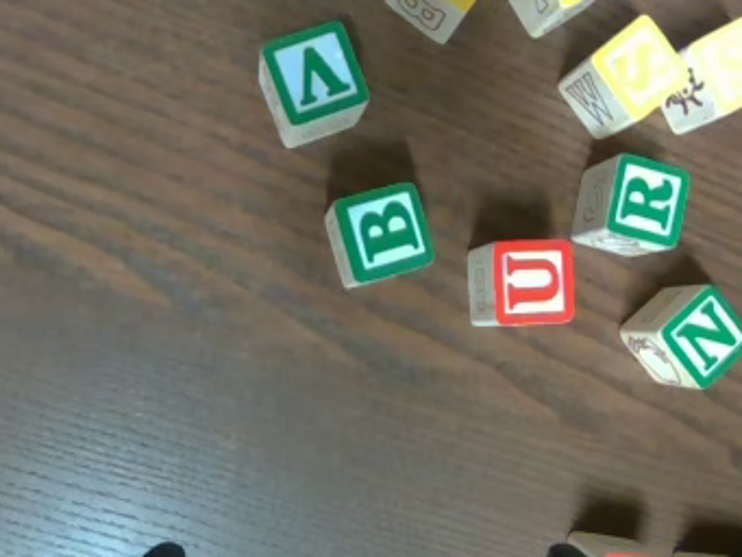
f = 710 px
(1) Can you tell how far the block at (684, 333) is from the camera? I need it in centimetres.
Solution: ~26.4 centimetres
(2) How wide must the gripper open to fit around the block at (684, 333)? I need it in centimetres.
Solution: ~4.0 centimetres
